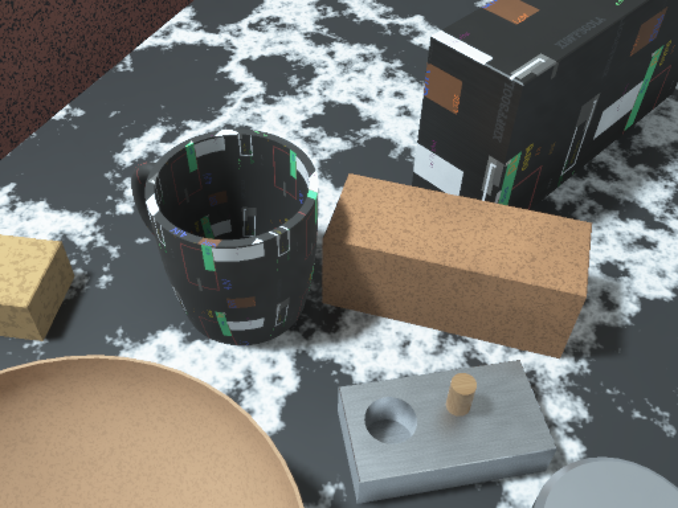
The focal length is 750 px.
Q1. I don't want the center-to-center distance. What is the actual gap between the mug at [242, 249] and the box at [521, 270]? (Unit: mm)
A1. 3 mm.

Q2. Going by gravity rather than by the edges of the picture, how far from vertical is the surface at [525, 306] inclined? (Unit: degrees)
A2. 0 degrees.

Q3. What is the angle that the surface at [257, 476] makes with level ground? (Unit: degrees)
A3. 62 degrees.

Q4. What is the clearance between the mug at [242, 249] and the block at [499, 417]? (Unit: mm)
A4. 58 mm.

